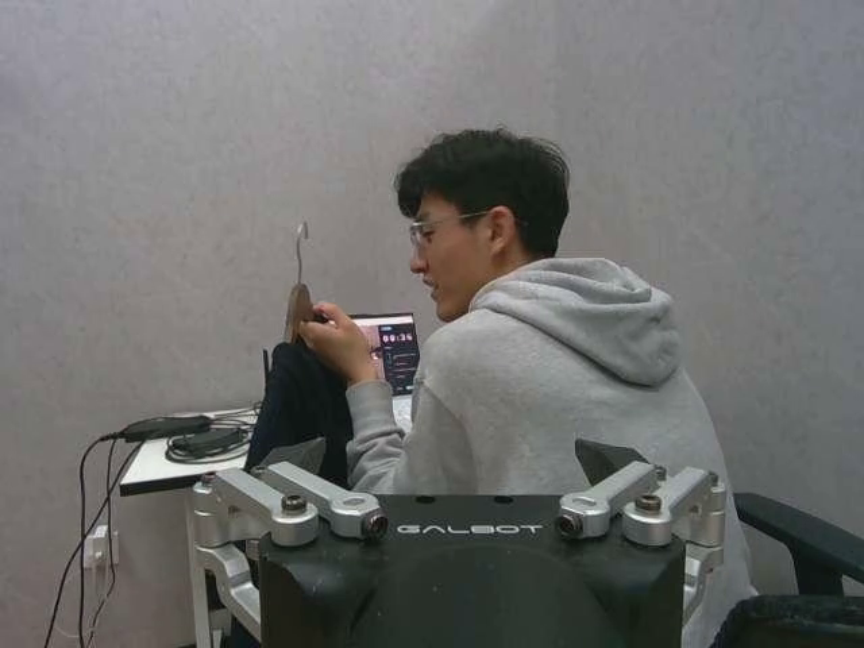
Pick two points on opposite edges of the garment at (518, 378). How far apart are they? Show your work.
True size ~ 43.0 cm
Opposite edges: (349, 390), (682, 368)
Size in the image = sqrt((682 - 349)**2 + (390 - 368)**2) = 334 px
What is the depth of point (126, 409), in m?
1.436
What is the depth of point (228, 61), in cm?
144.8
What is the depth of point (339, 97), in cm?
155.3
